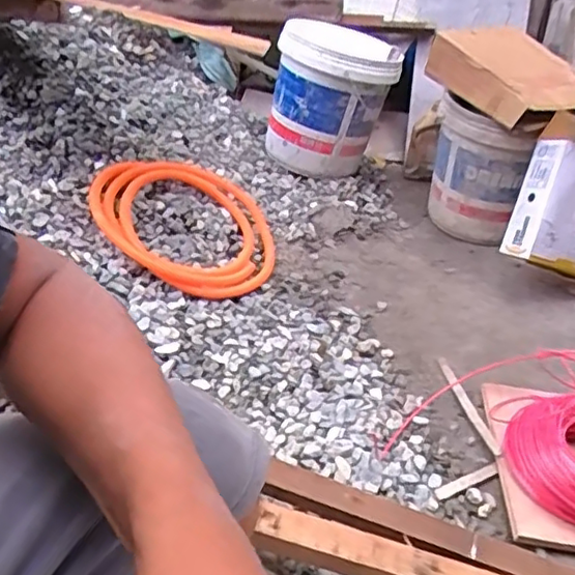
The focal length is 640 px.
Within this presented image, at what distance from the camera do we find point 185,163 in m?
1.516

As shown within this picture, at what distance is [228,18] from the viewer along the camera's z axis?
190.6 cm

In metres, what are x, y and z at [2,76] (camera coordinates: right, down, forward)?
(-0.593, -0.440, 1.331)

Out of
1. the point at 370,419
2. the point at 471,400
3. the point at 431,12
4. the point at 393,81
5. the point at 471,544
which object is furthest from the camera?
the point at 431,12

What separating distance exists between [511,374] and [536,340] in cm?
11.0

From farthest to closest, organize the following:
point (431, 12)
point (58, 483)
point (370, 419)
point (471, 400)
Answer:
1. point (431, 12)
2. point (471, 400)
3. point (370, 419)
4. point (58, 483)

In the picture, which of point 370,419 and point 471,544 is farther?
point 370,419

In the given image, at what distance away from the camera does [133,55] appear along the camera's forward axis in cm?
169.7

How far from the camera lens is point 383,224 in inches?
62.32

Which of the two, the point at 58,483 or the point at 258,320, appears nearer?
the point at 58,483

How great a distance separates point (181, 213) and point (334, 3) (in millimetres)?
845

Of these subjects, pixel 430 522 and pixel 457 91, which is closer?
pixel 430 522

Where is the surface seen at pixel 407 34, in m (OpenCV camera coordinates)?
(0.340, -0.716, 1.813)

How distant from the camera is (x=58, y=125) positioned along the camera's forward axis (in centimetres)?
134.8

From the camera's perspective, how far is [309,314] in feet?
4.214

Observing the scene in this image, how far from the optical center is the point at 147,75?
168.0 cm

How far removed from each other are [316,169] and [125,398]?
54.67 inches

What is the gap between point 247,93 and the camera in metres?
1.945

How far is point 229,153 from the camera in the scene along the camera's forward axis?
164.8 cm

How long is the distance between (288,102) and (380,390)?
2.597ft

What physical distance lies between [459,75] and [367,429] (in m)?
0.835

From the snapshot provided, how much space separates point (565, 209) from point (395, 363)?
0.459 meters

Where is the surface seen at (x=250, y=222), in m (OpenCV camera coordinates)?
(-0.084, -0.147, 1.438)
